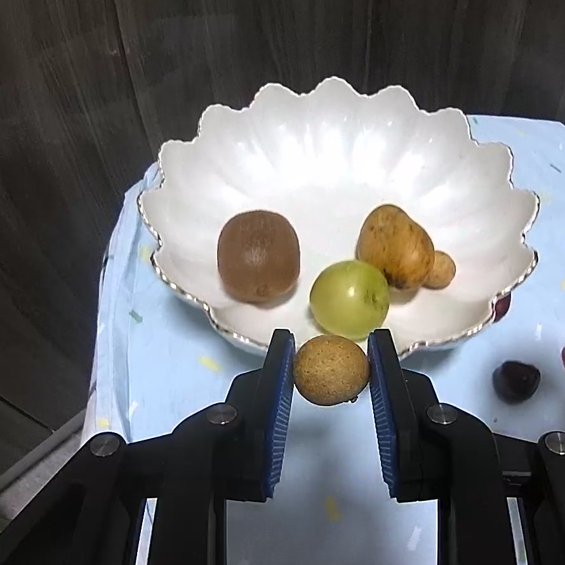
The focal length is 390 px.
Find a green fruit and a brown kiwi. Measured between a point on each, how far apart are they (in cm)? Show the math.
Green fruit: at (351, 290), depth ≈ 22.1 cm
Brown kiwi: at (259, 244), depth ≈ 23.5 cm
Gap across the image ≈ 6.1 cm
Depth gap = 23.5 - 22.1 = 1.4 cm
Distance = √(gap across the image² + depth gap²) = √(6.1² + 1.4²) = 6.3 cm
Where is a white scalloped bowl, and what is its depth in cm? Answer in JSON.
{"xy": [333, 152], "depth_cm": 36.6}
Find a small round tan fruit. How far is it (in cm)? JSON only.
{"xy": [329, 364], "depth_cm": 10.5}
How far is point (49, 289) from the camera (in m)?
0.408
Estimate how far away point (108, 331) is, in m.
0.241
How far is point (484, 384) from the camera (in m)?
0.230
